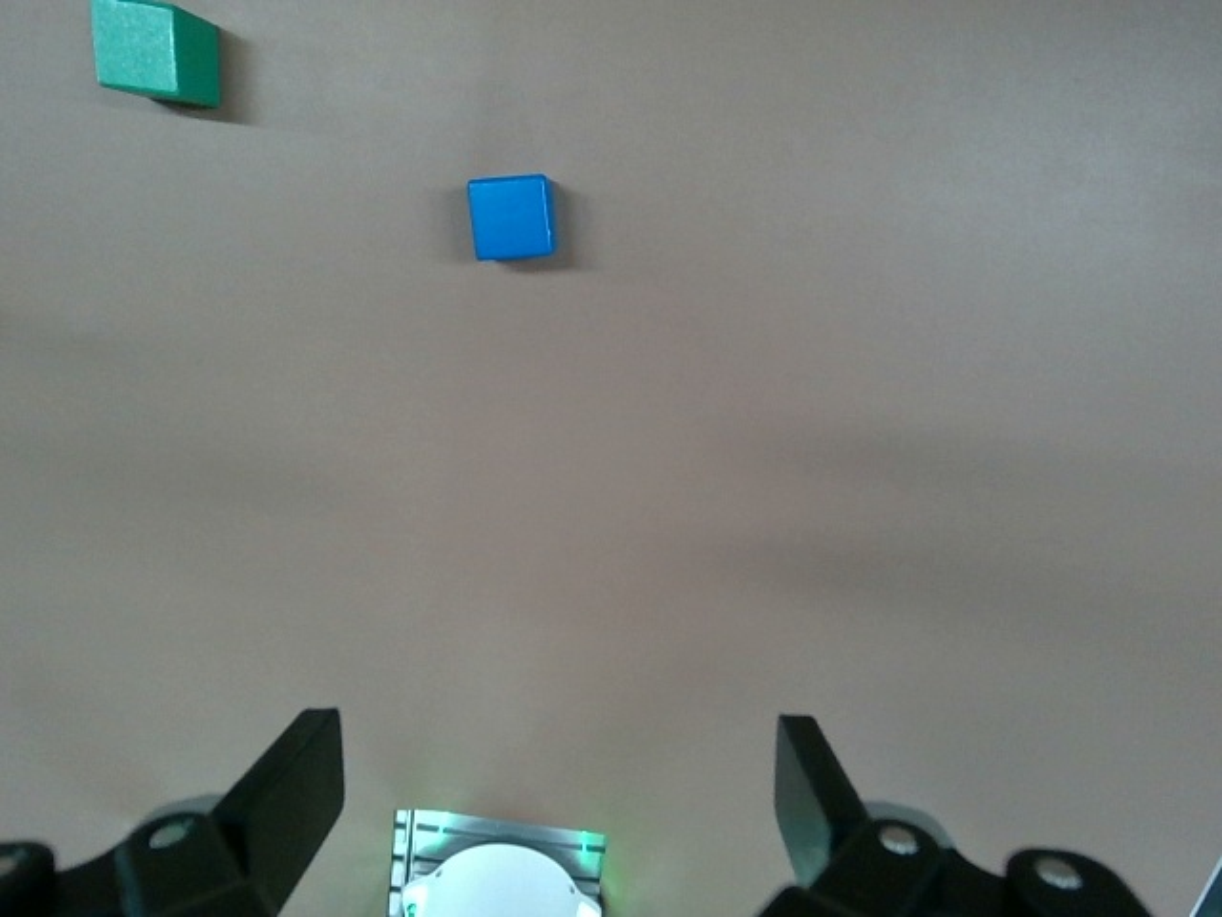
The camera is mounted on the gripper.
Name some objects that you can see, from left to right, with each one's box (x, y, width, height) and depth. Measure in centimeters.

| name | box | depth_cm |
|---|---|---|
| green block | [92, 0, 129, 107] | 44.0 |
| blue cube | [468, 174, 90, 86] | 47.0 |

